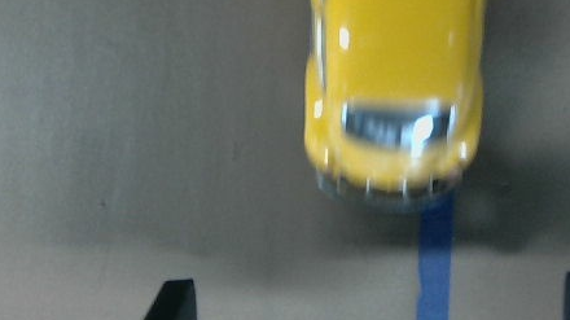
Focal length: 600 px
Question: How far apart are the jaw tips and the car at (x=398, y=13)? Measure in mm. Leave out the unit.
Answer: 75

